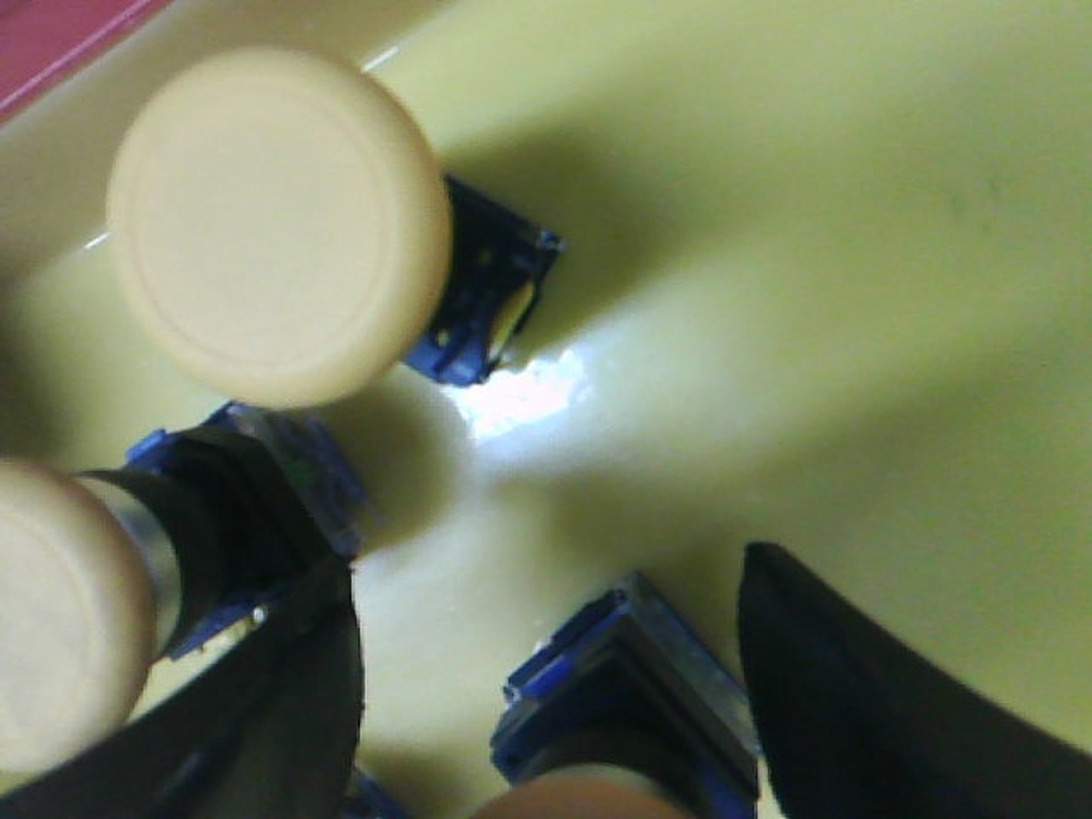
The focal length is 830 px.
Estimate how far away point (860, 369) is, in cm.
15.6
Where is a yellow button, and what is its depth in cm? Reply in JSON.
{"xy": [278, 217], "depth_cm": 9.3}
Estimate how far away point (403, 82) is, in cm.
16.7
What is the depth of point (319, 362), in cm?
9.3
